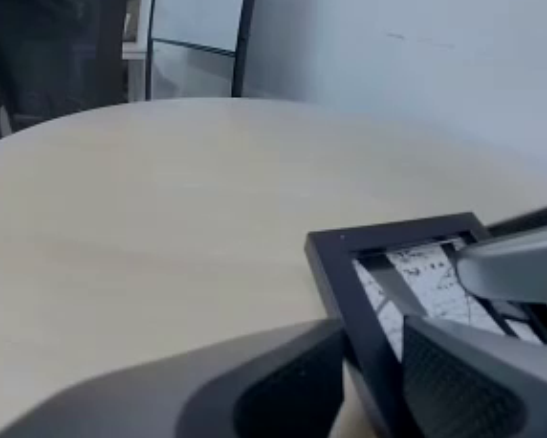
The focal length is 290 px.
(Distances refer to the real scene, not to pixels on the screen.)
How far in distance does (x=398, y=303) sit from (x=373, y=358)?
0.028 metres

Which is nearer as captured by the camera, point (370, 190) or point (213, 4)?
point (370, 190)

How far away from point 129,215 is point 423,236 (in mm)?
222

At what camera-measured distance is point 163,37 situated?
1.465m

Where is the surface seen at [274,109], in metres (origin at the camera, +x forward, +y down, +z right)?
(0.625, -0.241, -0.006)

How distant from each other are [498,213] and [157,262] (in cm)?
34.6

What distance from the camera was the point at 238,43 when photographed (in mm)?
860

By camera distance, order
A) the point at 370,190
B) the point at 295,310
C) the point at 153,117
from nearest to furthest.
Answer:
the point at 295,310
the point at 370,190
the point at 153,117

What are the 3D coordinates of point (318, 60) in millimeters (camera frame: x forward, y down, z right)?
(981, -596, 141)

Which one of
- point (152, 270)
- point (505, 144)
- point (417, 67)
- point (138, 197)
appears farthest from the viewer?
point (417, 67)

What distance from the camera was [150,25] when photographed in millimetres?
1634

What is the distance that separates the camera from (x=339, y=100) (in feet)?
3.116

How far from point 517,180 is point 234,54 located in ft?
3.021

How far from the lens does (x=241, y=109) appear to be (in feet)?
1.929

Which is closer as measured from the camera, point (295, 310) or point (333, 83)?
point (295, 310)

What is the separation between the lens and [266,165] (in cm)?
35.0

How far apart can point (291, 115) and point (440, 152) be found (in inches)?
12.74

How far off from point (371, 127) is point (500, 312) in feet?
1.815

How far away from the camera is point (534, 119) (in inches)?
18.04

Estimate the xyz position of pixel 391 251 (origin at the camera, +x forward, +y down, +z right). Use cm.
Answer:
(12.9, 1.7, 5.5)

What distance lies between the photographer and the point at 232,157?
1.183ft

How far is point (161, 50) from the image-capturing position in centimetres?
234.8

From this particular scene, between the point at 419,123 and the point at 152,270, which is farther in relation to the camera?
the point at 419,123
